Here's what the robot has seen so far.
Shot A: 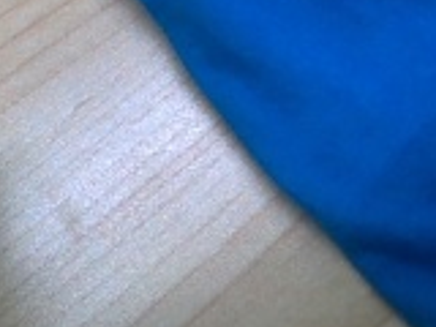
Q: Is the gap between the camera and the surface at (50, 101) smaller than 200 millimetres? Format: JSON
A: {"value": true}
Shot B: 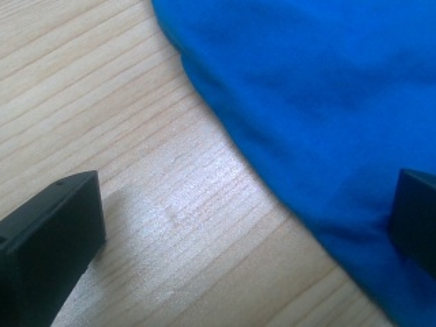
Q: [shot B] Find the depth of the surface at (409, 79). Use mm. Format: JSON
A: {"value_mm": 114}
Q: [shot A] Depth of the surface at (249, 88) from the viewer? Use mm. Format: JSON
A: {"value_mm": 100}
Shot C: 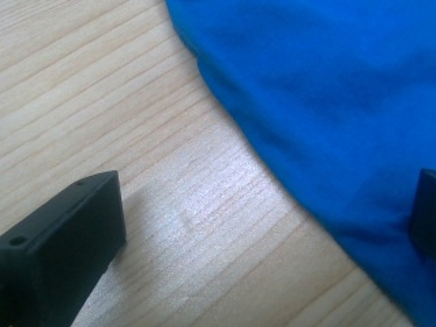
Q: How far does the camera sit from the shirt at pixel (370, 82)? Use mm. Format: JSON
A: {"value_mm": 108}
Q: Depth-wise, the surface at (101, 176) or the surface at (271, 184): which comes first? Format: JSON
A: {"value": "surface at (101, 176)"}
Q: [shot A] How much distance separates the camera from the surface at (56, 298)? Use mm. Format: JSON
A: {"value_mm": 98}
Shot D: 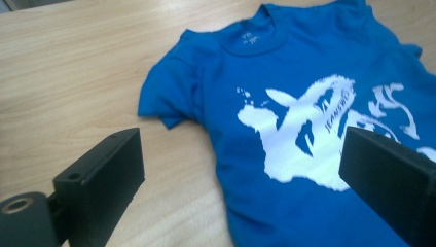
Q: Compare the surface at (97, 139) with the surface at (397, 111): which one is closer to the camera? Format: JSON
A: {"value": "surface at (97, 139)"}
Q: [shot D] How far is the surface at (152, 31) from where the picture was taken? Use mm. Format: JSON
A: {"value_mm": 283}
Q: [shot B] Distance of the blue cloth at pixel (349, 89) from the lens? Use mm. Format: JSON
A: {"value_mm": 111}
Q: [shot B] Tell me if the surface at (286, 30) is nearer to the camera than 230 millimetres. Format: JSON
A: {"value": true}
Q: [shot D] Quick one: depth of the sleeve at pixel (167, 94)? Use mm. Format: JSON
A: {"value_mm": 196}
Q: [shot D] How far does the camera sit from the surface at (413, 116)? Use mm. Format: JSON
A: {"value_mm": 222}
